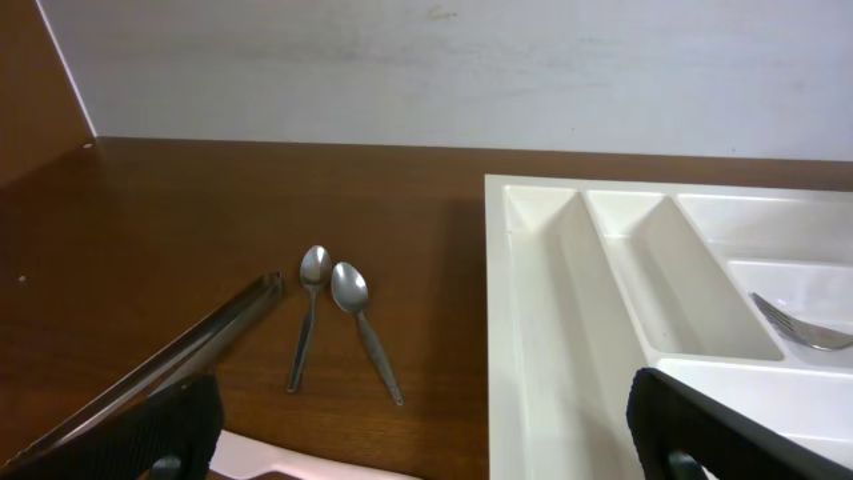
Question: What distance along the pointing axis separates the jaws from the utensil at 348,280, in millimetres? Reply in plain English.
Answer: The approach-axis offset between the TCP and the utensil at 348,280 is 227 mm.

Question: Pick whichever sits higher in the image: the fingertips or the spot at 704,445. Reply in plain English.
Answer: The fingertips are higher in the image.

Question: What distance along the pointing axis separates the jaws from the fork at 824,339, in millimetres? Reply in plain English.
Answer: The approach-axis offset between the TCP and the fork at 824,339 is 185 mm.

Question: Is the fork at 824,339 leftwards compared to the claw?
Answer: No

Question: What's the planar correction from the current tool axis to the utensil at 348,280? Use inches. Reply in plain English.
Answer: The sideways and vertical offset from the gripper's axis to the utensil at 348,280 is 2.5 in to the left and 4.3 in down.

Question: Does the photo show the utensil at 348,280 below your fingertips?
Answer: No.

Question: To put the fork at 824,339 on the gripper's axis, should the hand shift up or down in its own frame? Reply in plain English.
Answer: In the tool frame, the vertical direction toward the fork at 824,339 is down.

